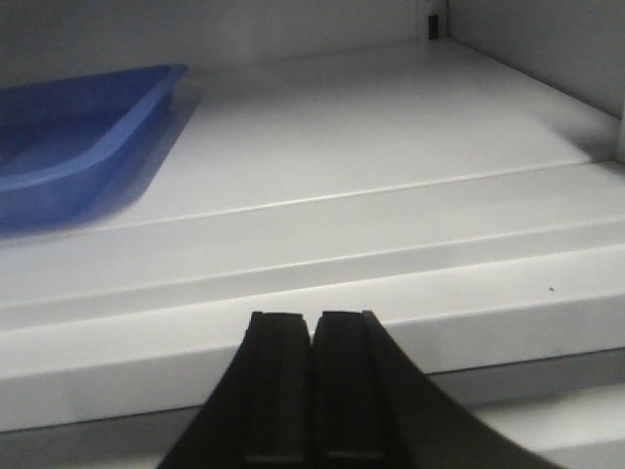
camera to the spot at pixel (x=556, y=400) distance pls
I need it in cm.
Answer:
21.7 cm
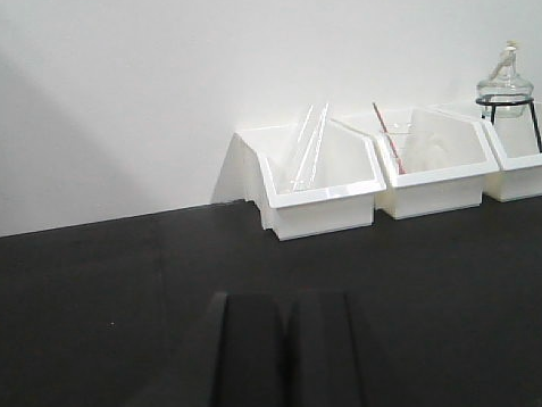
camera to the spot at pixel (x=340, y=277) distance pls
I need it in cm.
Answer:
59.3 cm
